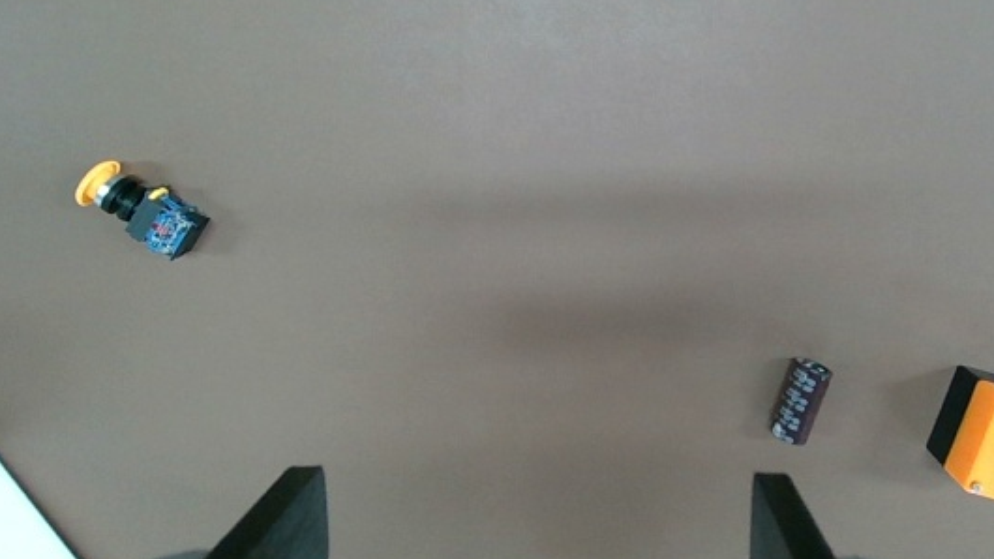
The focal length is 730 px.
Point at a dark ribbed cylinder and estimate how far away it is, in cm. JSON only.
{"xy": [801, 402], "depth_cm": 55.1}
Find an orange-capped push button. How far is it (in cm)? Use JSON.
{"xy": [139, 211], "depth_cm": 51.9}
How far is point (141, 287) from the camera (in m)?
0.557
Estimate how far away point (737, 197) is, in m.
0.548
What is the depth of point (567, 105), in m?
0.534
